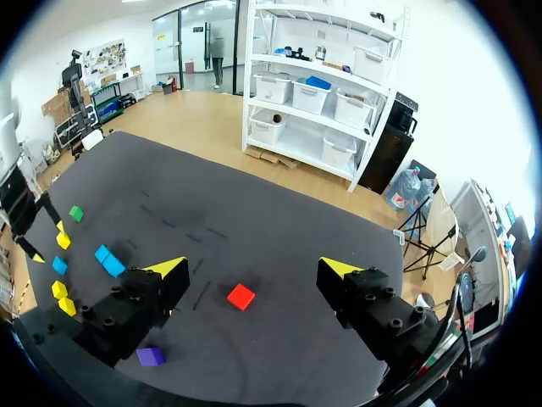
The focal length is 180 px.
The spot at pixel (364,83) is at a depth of 864 mm.
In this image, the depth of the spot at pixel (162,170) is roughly 443 mm.
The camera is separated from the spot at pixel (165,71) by 2947 mm.
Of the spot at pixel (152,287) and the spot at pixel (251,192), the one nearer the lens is the spot at pixel (152,287).
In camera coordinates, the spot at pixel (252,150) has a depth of 1726 mm.
